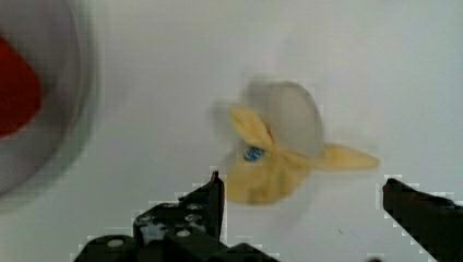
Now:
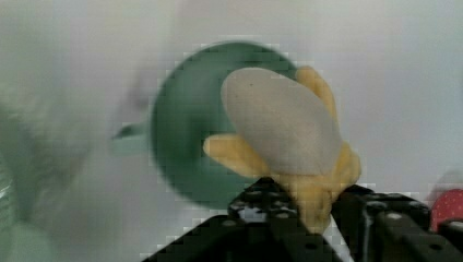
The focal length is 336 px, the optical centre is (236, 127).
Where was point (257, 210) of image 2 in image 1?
on the gripper
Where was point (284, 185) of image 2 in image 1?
moved
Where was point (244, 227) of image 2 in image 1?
on the gripper
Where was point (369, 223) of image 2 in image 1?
on the gripper
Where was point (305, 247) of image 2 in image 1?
on the gripper
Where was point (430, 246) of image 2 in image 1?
on the gripper
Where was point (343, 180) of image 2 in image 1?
moved
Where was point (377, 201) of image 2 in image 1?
on the gripper
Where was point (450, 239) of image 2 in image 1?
on the gripper
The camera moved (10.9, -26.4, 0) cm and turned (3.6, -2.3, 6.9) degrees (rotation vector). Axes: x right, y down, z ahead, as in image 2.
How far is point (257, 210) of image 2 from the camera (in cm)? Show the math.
In image 1: it moves with the camera, so can't triangulate
Depth by eye ≈ 12.2 cm
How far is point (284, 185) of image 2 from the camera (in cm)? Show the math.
In image 1: it moved, so can't triangulate
Depth by eye ≈ 16.7 cm
